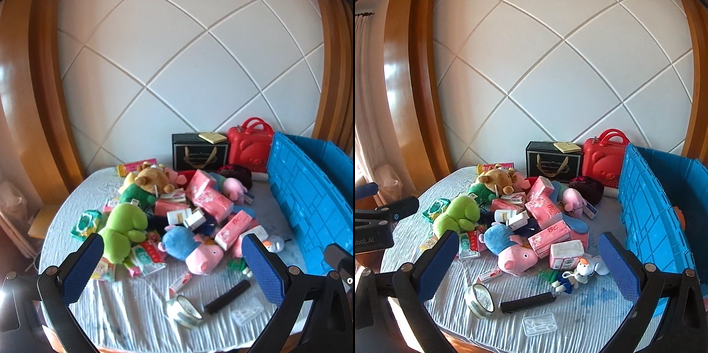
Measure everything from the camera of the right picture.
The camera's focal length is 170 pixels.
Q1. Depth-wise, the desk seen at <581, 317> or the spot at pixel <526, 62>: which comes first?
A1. the desk seen at <581, 317>

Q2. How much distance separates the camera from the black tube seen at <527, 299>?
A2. 0.365 m

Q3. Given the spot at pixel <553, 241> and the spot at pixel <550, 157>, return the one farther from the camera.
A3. the spot at pixel <550, 157>

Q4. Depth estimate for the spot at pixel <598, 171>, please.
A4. 0.728 m

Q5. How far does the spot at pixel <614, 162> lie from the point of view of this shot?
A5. 0.688 m

